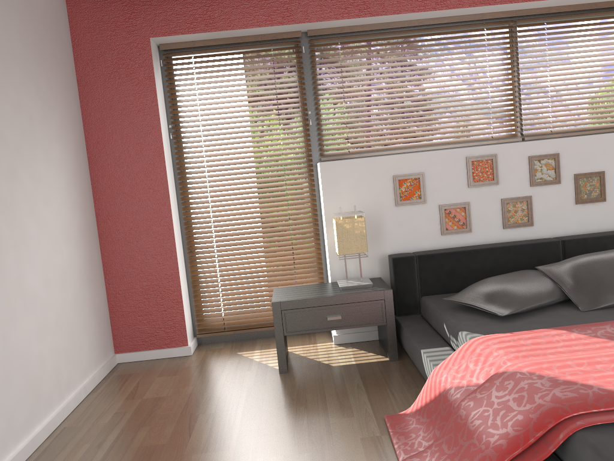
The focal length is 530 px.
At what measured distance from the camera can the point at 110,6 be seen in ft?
11.1

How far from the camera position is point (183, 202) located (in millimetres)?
3710

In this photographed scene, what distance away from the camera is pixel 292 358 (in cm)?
334

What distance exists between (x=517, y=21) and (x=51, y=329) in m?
3.49

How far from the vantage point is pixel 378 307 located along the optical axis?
10.1 ft

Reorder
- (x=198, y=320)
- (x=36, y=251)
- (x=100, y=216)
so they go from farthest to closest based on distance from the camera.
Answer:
(x=198, y=320) → (x=100, y=216) → (x=36, y=251)

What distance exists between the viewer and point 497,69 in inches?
145

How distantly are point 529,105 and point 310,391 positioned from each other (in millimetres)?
2523

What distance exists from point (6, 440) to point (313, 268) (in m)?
2.15

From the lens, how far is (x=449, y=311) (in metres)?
2.91

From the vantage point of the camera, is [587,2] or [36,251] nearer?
[36,251]

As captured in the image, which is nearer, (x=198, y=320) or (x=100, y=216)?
(x=100, y=216)

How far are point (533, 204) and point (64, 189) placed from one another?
2.92 m

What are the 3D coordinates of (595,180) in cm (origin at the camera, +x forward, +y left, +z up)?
(349, -189, 33)

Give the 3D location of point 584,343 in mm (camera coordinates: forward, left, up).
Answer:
(2140, -1119, -453)

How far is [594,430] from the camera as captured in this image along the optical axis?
4.99 feet

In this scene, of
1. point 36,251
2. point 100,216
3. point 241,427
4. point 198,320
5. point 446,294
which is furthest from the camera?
point 198,320

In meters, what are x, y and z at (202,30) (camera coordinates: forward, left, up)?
(3.42, 0.67, 1.29)

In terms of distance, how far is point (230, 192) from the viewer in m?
3.72

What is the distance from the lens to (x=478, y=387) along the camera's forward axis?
197 cm

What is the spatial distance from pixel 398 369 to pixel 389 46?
218 cm

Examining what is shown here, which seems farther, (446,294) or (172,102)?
(172,102)

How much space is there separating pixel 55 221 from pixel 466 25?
2.91m
